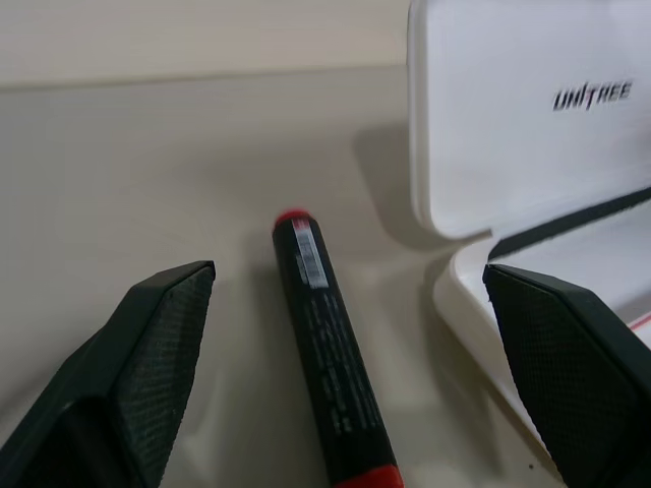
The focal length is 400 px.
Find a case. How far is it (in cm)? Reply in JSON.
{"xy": [530, 90], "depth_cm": 15.1}
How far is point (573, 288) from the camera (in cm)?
7.7
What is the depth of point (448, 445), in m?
0.12
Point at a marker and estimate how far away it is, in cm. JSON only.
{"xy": [356, 446], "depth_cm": 10.2}
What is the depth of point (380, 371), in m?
0.13
